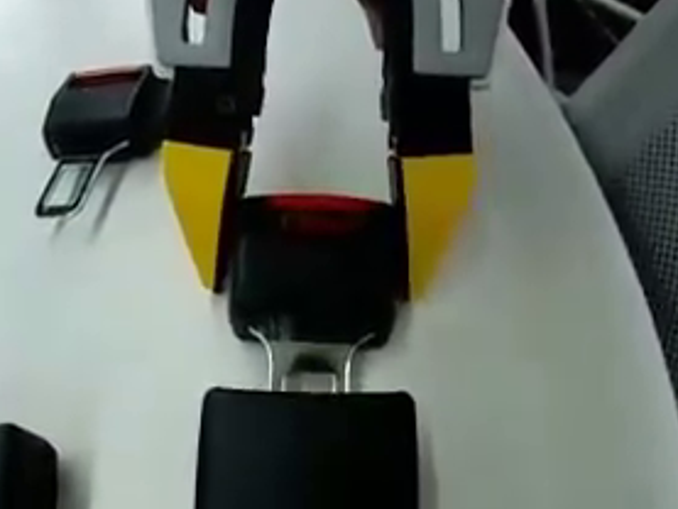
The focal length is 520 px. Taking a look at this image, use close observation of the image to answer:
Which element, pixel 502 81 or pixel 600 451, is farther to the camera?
pixel 502 81

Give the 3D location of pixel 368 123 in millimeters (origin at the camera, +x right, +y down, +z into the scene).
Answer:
(14, -59, 227)

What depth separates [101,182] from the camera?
19.8 cm

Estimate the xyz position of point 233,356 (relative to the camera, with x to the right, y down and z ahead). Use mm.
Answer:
(-32, 31, 153)

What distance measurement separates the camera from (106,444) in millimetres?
132

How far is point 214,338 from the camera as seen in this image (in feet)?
0.513

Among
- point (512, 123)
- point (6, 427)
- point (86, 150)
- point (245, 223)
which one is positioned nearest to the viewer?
point (6, 427)

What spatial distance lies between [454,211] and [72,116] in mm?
156

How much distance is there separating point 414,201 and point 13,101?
0.231 meters

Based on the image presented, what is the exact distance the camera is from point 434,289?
0.569 feet

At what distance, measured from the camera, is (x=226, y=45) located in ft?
0.452

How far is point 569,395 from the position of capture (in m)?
0.153

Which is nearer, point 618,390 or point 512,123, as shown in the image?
point 618,390

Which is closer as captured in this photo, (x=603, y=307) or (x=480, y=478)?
(x=480, y=478)

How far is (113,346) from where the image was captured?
0.152 m

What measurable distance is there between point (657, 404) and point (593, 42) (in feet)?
2.545

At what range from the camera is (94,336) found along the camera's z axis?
154 millimetres

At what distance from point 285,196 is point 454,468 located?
0.095 m

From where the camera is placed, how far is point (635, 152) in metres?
0.227

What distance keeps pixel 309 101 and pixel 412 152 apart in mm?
104

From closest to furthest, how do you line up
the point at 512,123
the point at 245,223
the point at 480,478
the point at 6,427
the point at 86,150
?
the point at 6,427 < the point at 480,478 < the point at 245,223 < the point at 86,150 < the point at 512,123

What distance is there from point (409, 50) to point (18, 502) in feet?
0.524

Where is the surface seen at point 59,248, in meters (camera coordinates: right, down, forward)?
(-0.104, -0.006, 0.176)
